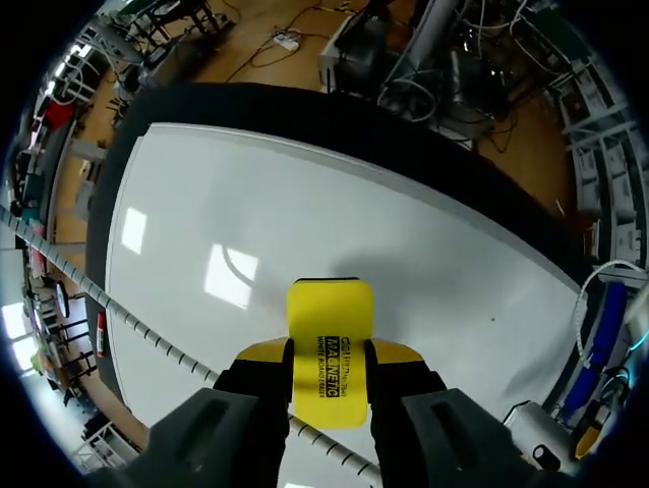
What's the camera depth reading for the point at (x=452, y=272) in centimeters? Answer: about 18.0 centimeters
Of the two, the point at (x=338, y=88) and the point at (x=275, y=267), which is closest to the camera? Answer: the point at (x=275, y=267)
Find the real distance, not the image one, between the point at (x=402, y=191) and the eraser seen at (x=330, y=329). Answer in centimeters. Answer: about 13.7 centimeters
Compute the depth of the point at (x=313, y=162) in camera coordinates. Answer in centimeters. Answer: about 18.6 centimeters
